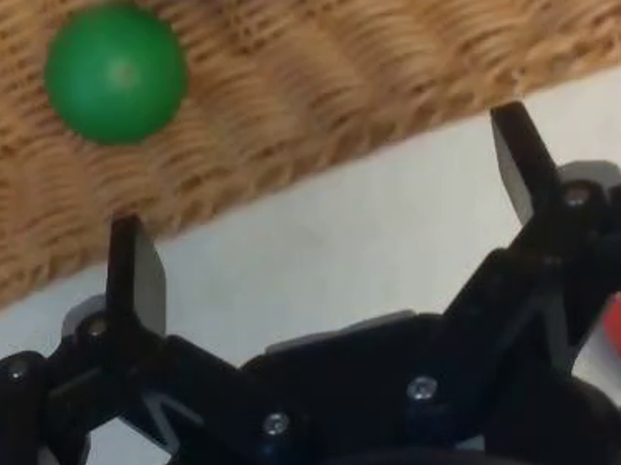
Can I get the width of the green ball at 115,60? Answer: 1.7 inches
